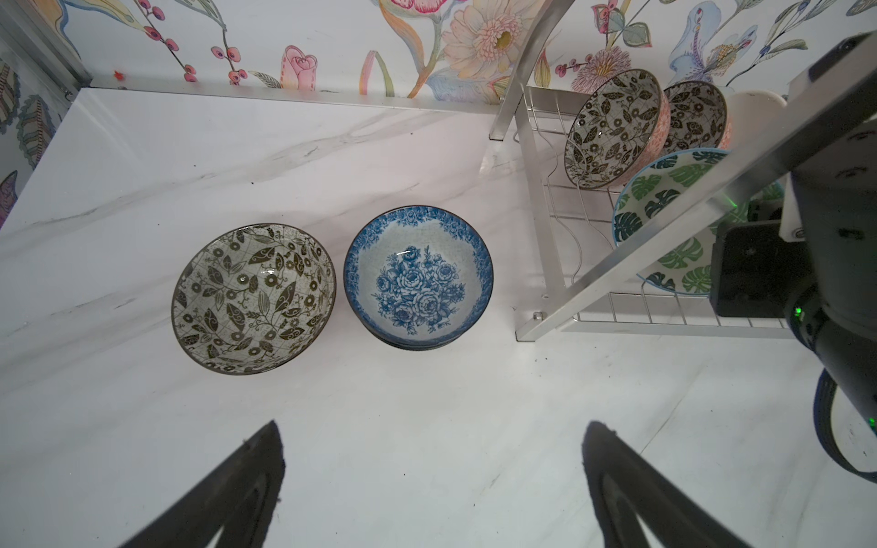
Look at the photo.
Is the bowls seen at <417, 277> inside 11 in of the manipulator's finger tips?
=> yes
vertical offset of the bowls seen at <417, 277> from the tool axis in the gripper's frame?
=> down 2.0 in
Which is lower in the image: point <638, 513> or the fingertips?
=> point <638, 513>
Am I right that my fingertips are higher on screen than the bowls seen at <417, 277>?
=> no
